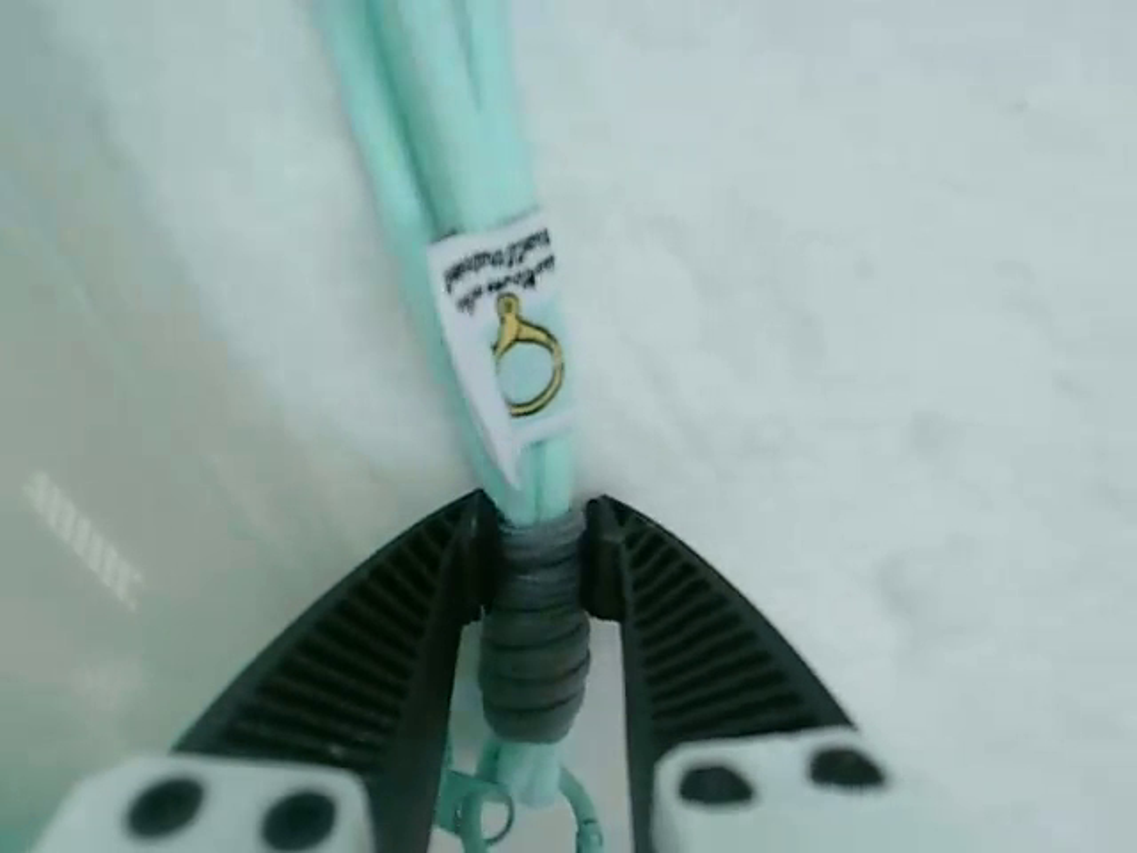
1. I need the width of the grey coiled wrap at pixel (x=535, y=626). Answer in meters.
0.016 meters wide.
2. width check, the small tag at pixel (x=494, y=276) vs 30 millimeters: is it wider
No
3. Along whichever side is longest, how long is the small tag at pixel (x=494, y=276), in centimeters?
3.1 centimeters end to end.
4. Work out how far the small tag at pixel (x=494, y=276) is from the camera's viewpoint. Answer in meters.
It's 0.110 meters away.
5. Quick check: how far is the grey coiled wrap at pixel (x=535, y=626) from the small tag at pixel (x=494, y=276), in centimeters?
5.4 centimeters or so.
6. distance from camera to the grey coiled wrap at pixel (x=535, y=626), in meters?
It's roughly 0.124 meters from the lens.
